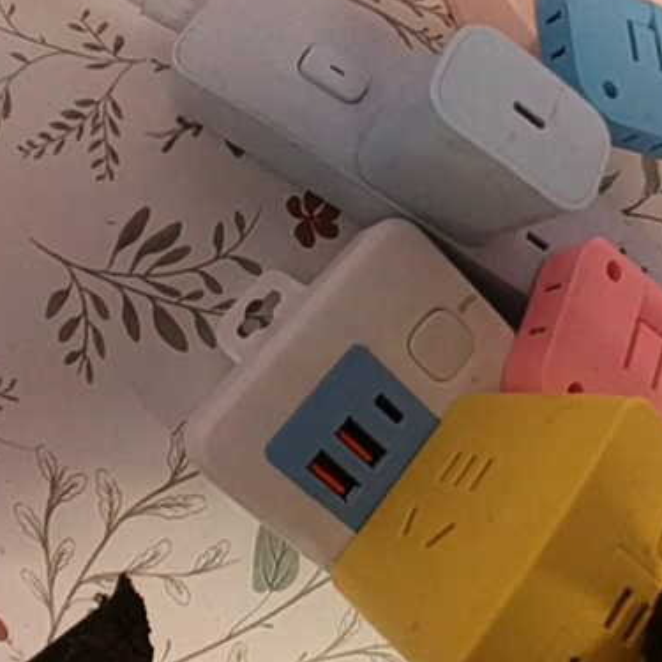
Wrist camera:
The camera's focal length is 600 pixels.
**If the screen darkens row by row starting at the bottom, which of the pink cube at <602, 331> or the yellow cube at <512, 564> goes dark first?**
the yellow cube

**With only the camera's flash lighting them and equally reflective surfaces, which should I tell someone will look dimmer, the pink cube at <602, 331> or the yellow cube at <512, 564>?**
the pink cube

**If the camera were focused on the yellow cube at <512, 564>, would switching to the pink cube at <602, 331> mean focusing nearer?**
no

**The pink cube at <602, 331> lands on which side, right or left, if the image is flipped top-to-bottom?**
right

